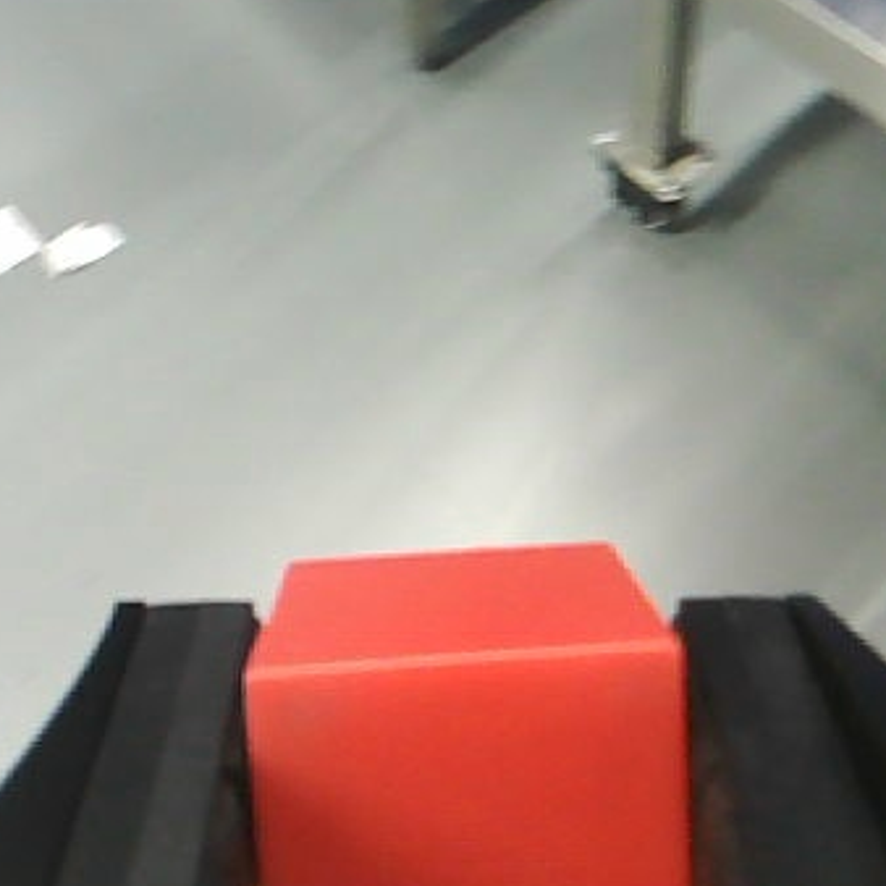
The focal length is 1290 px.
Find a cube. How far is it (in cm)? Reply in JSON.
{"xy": [478, 800], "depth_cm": 11.0}
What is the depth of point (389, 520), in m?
1.157
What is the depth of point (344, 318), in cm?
126.6
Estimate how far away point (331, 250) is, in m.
1.308
